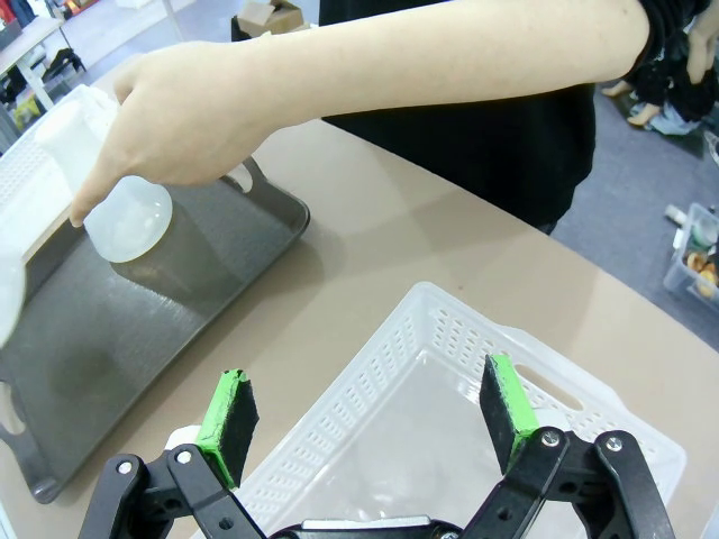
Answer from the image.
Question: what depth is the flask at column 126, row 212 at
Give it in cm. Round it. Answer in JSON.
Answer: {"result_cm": 37}

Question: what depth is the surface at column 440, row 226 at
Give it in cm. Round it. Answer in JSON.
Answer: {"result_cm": 39}

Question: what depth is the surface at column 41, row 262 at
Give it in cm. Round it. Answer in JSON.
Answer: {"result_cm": 41}

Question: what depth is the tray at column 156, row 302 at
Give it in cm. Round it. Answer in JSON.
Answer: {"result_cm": 38}

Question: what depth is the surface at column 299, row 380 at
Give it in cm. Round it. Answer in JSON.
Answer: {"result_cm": 33}

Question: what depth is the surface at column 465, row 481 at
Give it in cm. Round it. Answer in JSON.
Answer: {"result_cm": 26}

